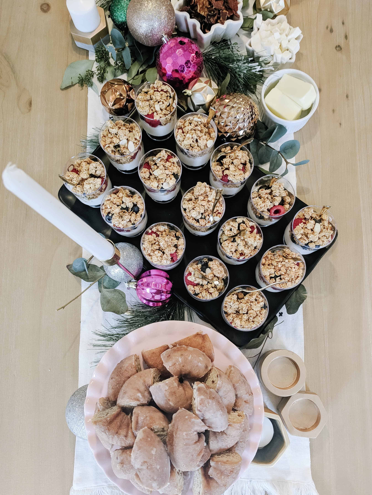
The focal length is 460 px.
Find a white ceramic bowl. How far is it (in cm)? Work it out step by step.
Position in the image: (271, 116)
Edges: (280, 123), (293, 69)
Apparent size = sqrt((293 - 280)^2 + (123 - 69)^2) = 56 px
Physical size ≈ 9.3 cm
Depth = focal length * physical size / apparent size = 460 * 9.3 / 56 = 76.4 cm
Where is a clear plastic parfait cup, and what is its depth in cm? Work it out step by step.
Position in the image: (160, 124)
Edges: (153, 82), (162, 140)
Apparent size = sqrt((162 - 153)^2 + (140 - 82)^2) = 59 px
Physical size ≈ 9.1 cm
Depth = focal length * physical size / apparent size = 460 * 9.1 / 59 = 70.9 cm
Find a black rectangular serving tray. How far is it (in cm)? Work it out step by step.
Position in the image: (195, 240)
Edges: (94, 153), (290, 294)
Apparent size = sqrt((290 - 94)^2 + (294 - 153)^2) = 241 px
Physical size ≈ 38.9 cm
Depth = focal length * physical size / apparent size = 460 * 38.9 / 241 = 74.2 cm
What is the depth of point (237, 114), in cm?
70.1
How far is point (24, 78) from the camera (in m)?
0.83
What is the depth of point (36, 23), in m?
0.84
